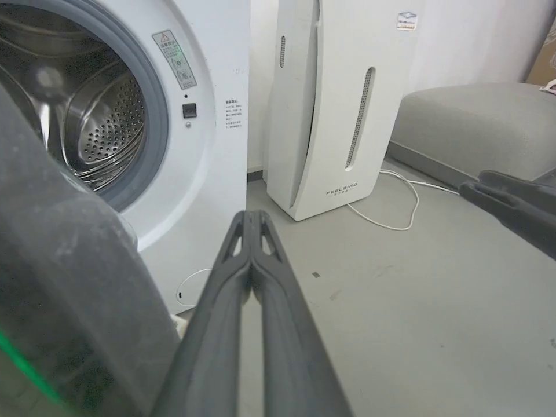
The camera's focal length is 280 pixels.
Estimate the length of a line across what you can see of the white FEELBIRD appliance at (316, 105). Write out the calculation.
Real size ≈ 41.7 cm
Edges: (269, 101), (396, 113)
Apparent size = sqrt((396 - 269)^2 + (113 - 101)^2) = 128 px
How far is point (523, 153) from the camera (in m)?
1.02
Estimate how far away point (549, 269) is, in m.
0.86
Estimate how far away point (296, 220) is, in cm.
101.1
